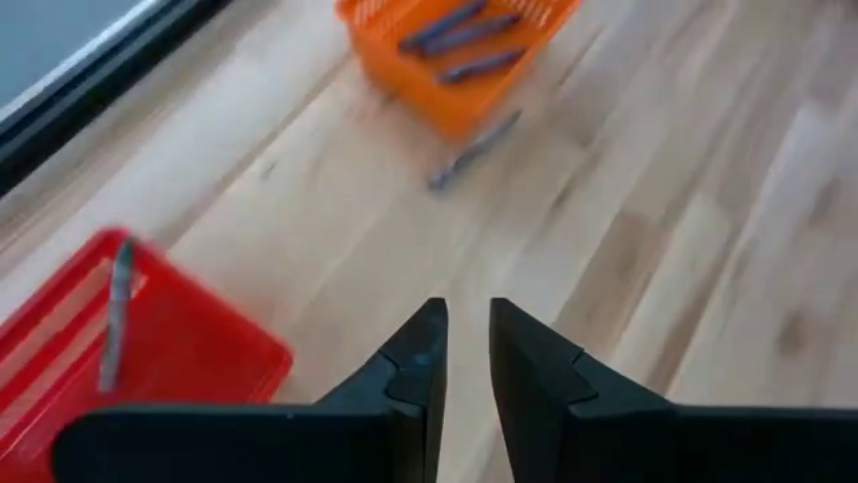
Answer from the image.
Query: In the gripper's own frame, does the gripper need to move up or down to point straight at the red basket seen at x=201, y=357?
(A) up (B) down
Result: (B)
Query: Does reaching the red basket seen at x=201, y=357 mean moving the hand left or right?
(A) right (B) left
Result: (B)
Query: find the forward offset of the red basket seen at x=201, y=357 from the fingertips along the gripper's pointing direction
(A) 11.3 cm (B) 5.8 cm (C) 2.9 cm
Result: (A)
